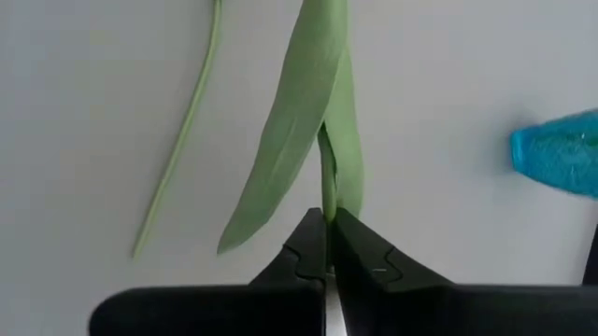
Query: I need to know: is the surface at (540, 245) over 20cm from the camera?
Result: Yep.
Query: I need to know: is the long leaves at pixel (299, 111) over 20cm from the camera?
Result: Nope.
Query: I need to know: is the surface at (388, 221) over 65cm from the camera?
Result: Nope.
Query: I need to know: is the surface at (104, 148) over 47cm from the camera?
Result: Nope.
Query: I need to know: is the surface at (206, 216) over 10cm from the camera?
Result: Yep.
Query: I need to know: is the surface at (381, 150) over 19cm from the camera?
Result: Yep.
